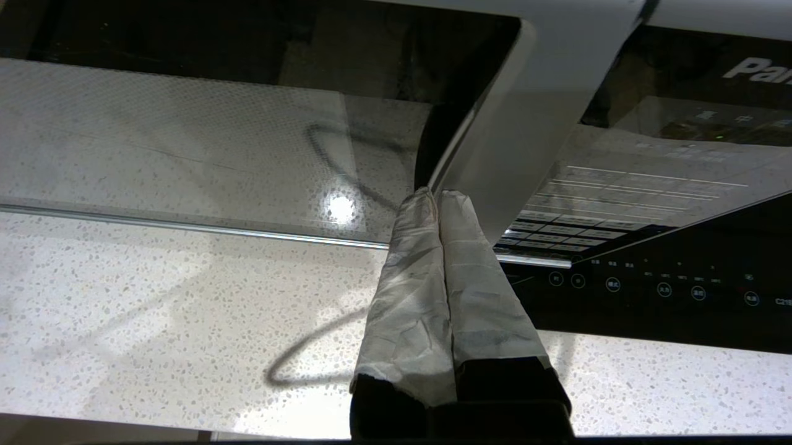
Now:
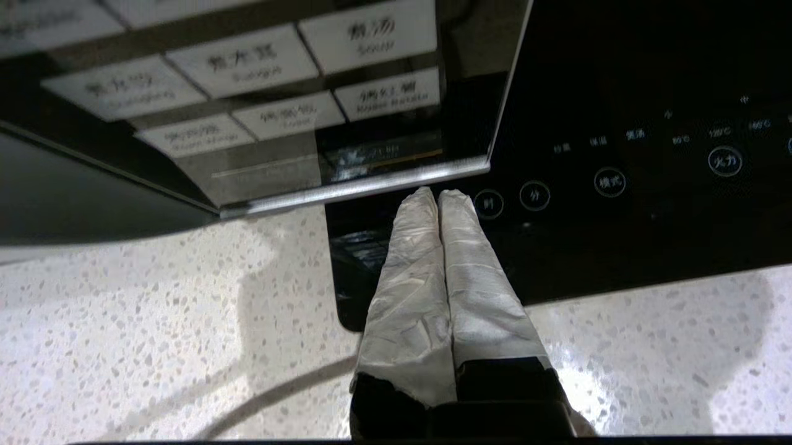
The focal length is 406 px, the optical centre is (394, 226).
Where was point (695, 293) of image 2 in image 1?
[637, 346]
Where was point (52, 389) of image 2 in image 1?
[304, 311]
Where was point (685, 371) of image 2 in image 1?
[624, 379]
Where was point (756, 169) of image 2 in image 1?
[676, 297]
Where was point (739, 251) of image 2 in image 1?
[660, 332]
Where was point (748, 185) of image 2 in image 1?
[671, 303]
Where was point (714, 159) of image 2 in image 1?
[660, 287]
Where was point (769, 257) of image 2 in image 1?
[671, 338]
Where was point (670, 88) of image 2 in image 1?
[650, 248]
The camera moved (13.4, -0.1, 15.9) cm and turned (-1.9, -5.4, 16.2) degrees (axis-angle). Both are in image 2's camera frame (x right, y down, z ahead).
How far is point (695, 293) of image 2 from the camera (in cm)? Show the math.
Same point in image 1: (637, 346)
Lens distortion: small
With the camera's turn undone = (637, 346) rotated by (1.9, 5.4, -16.2) degrees = (714, 257)
Parallax in y = 257 − 293 = -36 px
Pixels from centre = 257 − 226 = 31 px
Depth = (focal length × move down − pixels from centre × move ahead) ÷ parallax = (406 × (-0.1) − 31 × 15.9) ÷ (-36) = (-40.6 − 492.9) ÷ (-36) = -533.5 ÷ (-36) = 14.8 cm
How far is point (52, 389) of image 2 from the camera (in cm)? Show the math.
Same point in image 1: (304, 311)
Lens distortion: small
With the camera's turn undone = (304, 311) rotated by (1.9, 5.4, -16.2) degrees = (368, 312)
Parallax in x = 368 − 52 = 316 px
Pixels from centre = 368 − 394 = -26 px
Depth = (focal length × move right − pixels from centre × move ahead) ÷ parallax = (406 × 13.4 − (-26) × 15.9) ÷ 316 = (5440.4 − (-413.4)) ÷ 316 = 5853.8 ÷ 316 = 18.5 cm
